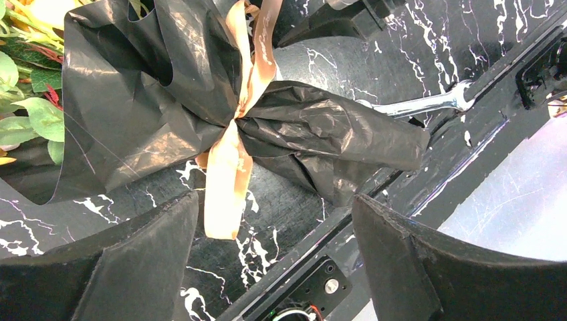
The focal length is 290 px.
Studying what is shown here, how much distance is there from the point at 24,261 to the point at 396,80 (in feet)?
1.268

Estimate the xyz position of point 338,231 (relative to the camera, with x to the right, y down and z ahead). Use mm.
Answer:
(78, 89, 375)

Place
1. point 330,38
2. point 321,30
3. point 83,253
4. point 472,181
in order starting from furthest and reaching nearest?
1. point 472,181
2. point 330,38
3. point 321,30
4. point 83,253

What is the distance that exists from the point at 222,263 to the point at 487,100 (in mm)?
453

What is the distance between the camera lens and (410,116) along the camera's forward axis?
381mm

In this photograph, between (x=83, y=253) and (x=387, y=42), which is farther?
(x=387, y=42)

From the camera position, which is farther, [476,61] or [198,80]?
[476,61]

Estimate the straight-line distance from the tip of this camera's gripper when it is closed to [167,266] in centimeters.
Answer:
6.1

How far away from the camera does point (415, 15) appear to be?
359 millimetres

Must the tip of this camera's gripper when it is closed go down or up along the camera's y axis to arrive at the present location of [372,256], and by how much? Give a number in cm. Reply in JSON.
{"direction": "down", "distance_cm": 2.0}

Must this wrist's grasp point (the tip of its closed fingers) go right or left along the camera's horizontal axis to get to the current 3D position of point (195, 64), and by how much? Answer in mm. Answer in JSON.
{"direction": "left", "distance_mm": 48}

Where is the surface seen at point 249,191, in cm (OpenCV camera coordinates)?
(-3.1, 3.1, 31.5)

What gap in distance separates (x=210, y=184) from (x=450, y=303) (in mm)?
220

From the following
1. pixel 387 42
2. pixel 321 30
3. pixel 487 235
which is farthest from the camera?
pixel 487 235

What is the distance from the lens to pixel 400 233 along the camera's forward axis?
9.1 cm

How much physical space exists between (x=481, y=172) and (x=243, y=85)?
0.423 meters

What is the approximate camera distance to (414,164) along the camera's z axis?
0.951ft

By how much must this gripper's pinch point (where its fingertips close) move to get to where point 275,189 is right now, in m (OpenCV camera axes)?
(0.000, 0.012, 0.177)

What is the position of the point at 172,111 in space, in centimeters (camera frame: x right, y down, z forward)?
(-7.7, -3.8, 21.0)

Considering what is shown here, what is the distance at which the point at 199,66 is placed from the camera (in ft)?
0.590

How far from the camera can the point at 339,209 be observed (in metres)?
0.367

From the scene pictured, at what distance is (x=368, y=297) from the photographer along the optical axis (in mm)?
409

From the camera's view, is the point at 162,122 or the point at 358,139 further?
the point at 358,139

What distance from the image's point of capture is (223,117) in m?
0.223

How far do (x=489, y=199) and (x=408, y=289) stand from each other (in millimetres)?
502

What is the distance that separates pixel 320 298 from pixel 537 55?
20.12 inches

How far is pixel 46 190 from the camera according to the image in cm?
19.7
